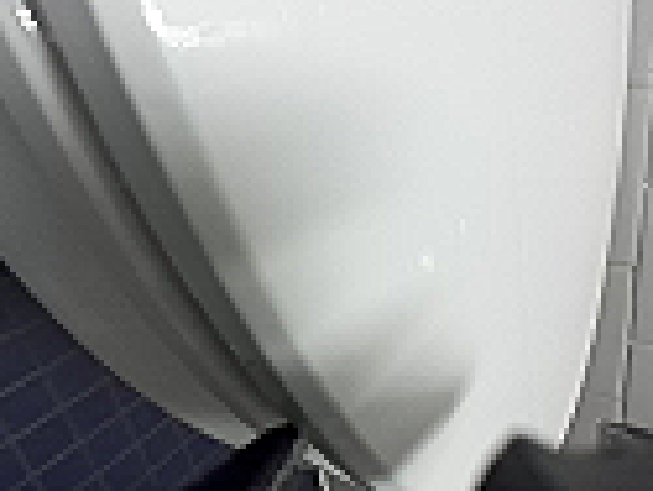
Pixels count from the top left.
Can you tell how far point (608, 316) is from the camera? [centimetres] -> about 41.3 centimetres
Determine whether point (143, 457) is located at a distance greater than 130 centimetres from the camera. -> no
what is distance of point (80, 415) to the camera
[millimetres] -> about 543 millimetres
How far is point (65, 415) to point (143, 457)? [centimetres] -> about 12.5 centimetres
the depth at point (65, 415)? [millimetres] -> about 530 millimetres
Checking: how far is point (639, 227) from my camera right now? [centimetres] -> about 37.1 centimetres
